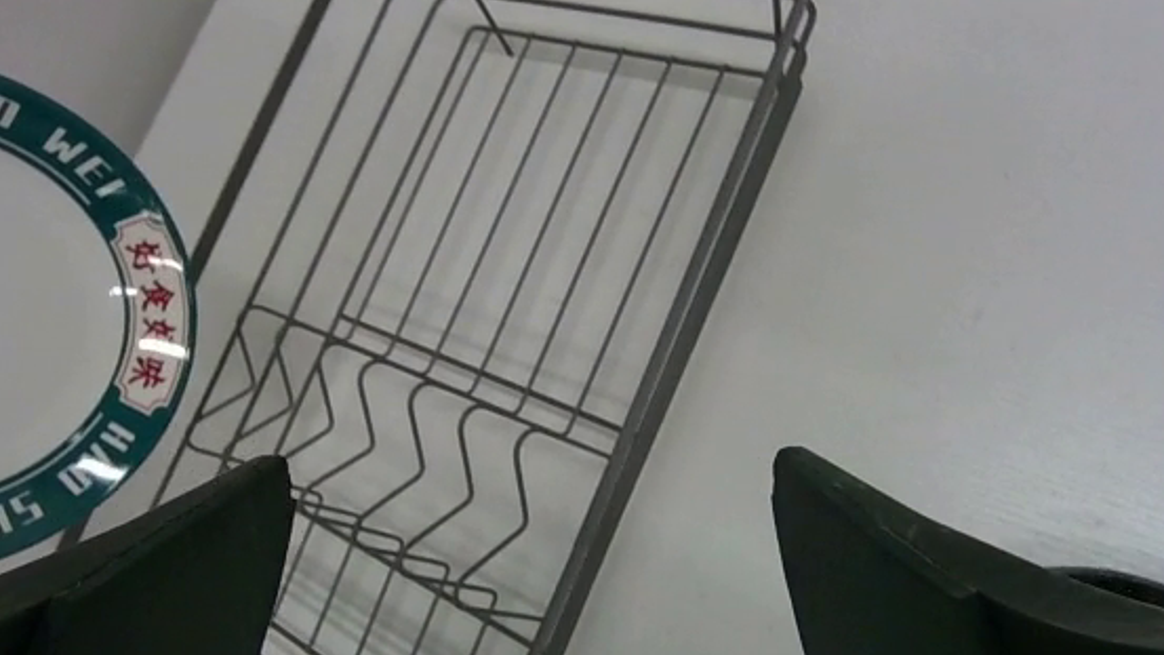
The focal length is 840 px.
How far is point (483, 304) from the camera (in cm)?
46.7
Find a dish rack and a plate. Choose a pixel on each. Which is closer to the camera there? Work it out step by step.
Dish rack: pixel (506, 154), depth ~ 48.5 cm
Plate: pixel (38, 308), depth ~ 34.2 cm
Depths: 34.2 < 48.5
Closer: plate
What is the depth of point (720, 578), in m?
0.379
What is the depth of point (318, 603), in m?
0.463
